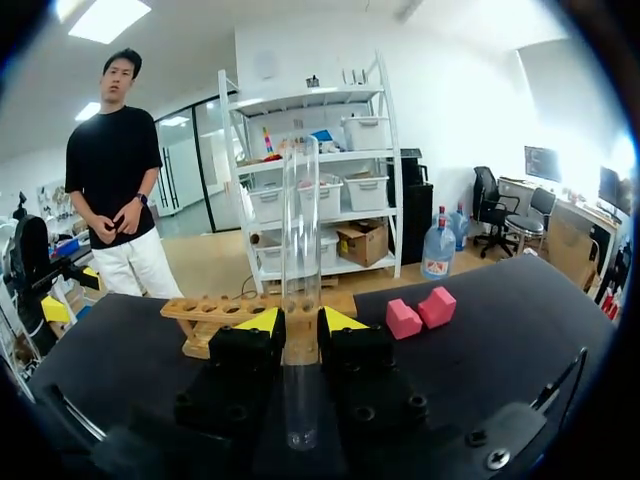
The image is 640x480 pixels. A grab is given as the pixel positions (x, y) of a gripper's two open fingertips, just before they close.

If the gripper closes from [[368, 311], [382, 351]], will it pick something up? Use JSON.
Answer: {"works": false, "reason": "misses"}

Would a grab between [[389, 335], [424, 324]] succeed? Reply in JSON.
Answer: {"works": true}

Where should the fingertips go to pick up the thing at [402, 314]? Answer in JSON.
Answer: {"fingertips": [[379, 313], [422, 338]]}

